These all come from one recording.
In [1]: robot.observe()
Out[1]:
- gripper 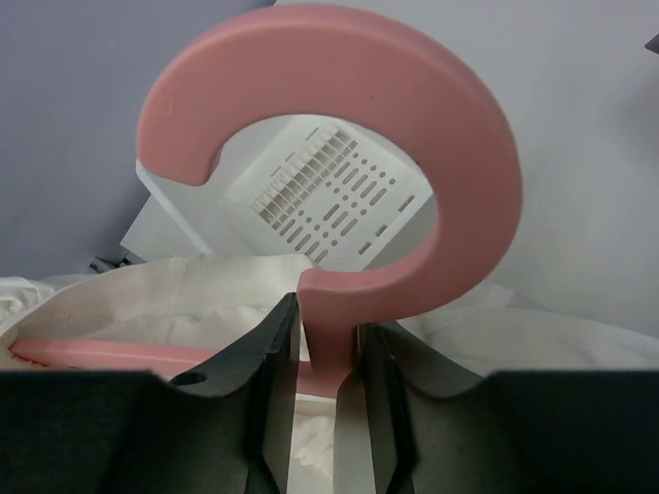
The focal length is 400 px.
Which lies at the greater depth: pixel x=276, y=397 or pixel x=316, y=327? Pixel x=316, y=327 is deeper.
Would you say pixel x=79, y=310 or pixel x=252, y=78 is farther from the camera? I'd go with pixel x=79, y=310.
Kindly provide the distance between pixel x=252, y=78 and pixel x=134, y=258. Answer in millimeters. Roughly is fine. They're about 716 millimetres apart.
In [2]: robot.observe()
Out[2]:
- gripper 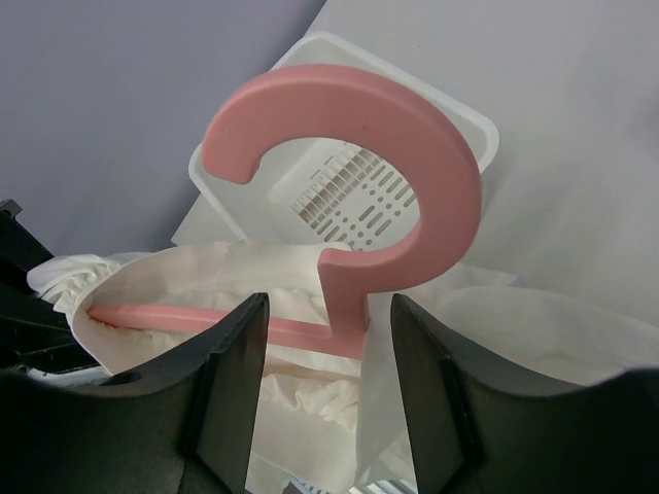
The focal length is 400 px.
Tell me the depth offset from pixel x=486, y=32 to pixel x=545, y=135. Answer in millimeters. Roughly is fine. Something like -98 millimetres.
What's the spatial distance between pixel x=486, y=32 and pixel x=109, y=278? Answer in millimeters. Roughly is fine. Approximately 676 millimetres.
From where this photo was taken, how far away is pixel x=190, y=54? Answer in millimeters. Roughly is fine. Depth: 691 millimetres.
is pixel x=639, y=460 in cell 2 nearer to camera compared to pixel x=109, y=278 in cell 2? Yep.
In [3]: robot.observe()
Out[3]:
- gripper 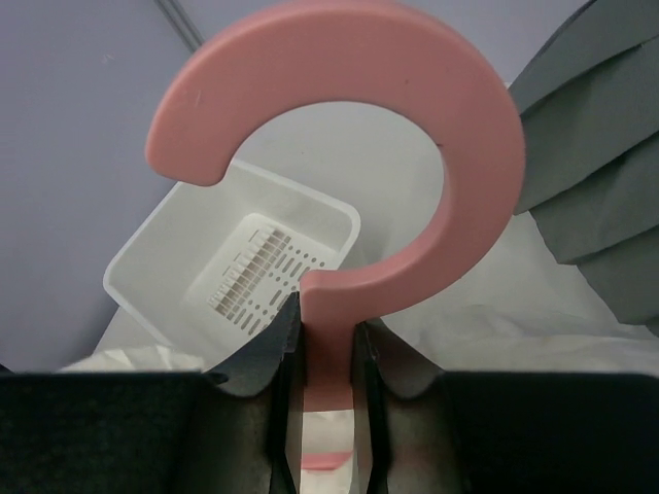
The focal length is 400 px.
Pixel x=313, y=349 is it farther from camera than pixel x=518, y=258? Nope.
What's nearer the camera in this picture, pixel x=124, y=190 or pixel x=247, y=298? Pixel x=247, y=298 sits closer.
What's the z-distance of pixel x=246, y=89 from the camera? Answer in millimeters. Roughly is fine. 74 millimetres or so.
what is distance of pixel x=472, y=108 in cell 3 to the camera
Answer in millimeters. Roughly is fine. Close to 75 millimetres.
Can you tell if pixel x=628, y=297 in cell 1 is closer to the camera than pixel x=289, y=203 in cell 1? Yep.
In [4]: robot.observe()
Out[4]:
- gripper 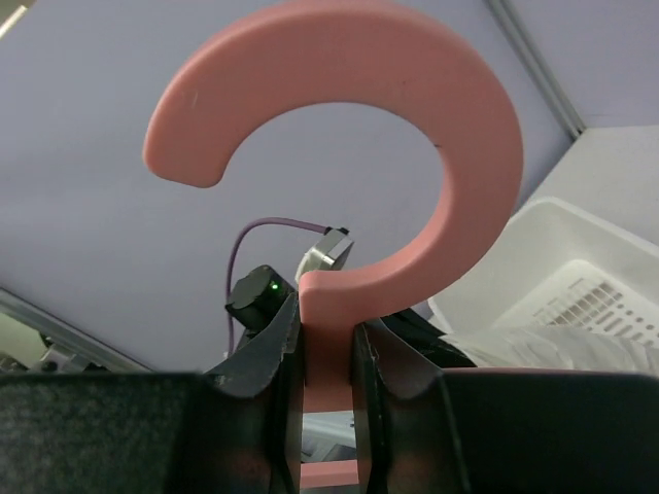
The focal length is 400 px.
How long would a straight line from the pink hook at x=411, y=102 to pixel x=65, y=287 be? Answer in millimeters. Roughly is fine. The distance is about 817 millimetres.
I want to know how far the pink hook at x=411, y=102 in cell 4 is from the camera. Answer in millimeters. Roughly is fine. Roughly 73 millimetres from the viewpoint.
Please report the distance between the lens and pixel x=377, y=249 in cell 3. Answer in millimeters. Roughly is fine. Roughly 667 millimetres.
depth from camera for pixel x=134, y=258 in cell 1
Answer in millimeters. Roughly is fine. It's about 700 millimetres away.
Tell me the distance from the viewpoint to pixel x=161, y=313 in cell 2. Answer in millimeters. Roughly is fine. It's 198 millimetres away.
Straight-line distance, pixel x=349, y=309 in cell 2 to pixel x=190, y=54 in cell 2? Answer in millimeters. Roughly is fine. It comes to 698 millimetres.
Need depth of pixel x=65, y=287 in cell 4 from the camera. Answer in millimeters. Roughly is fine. The camera is 717 millimetres from pixel x=65, y=287 in cell 4.
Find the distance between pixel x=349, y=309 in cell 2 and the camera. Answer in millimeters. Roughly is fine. Estimated at 152 millimetres.
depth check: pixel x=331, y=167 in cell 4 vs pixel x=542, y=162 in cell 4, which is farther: Farther: pixel x=542, y=162 in cell 4
